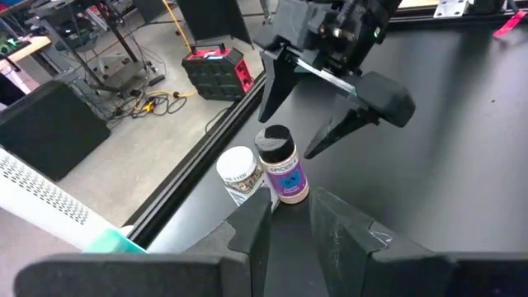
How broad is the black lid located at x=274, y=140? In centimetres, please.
Approximately 4.1 cm.

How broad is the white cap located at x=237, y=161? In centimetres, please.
Approximately 4.4 cm.

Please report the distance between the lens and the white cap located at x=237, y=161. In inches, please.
Approximately 12.0 in.

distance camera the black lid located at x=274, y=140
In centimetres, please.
Approximately 30.3 cm.

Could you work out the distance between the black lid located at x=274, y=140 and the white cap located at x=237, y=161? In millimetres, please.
Approximately 48 mm.

